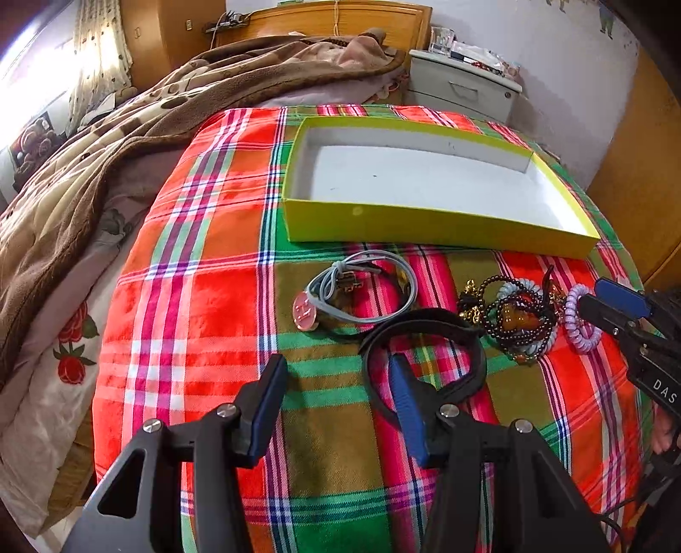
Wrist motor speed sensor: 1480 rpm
Operator: What's the z-distance of the point at (438,296) from the camera (inches)? Tell me briefly.
Robot: Somewhere near 5.8 inches.
Operator: Check which of the point at (476,351) and the white nightstand at (460,85) is farther from the camera. Tell me briefly.
Robot: It would be the white nightstand at (460,85).
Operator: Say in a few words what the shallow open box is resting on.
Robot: On the plaid cloth
Operator: Measure how far the point at (180,437) and the white nightstand at (460,85) are from each other. Answer in inches. Tell me briefly.
Robot: About 40.4 inches, straight-line.
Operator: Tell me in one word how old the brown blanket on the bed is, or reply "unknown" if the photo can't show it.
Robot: Unknown
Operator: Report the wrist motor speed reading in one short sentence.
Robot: The wrist motor speed is 1480 rpm.
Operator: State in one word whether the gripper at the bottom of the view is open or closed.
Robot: Open
